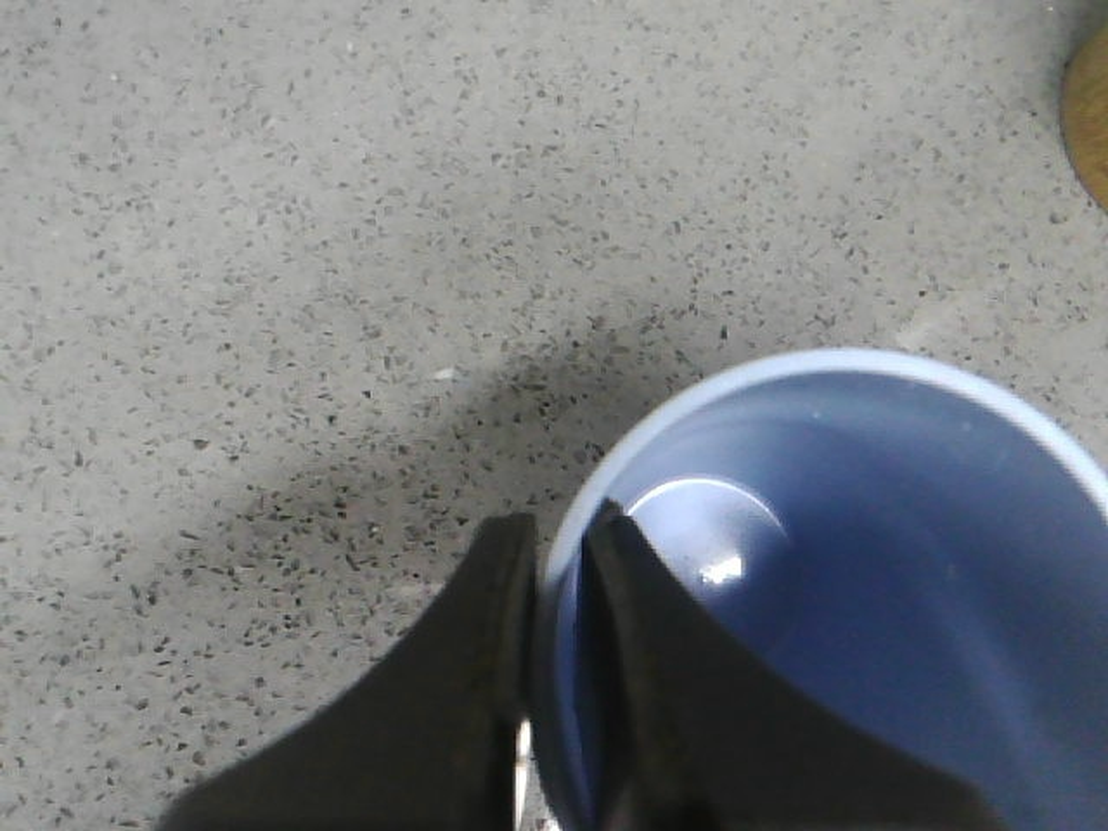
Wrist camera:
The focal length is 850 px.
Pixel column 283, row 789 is 14.6 centimetres above the counter.
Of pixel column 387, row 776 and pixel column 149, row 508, pixel column 149, row 508 is lower.
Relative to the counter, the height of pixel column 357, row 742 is 14.0 centimetres.
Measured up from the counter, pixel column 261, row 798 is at 14.7 centimetres.
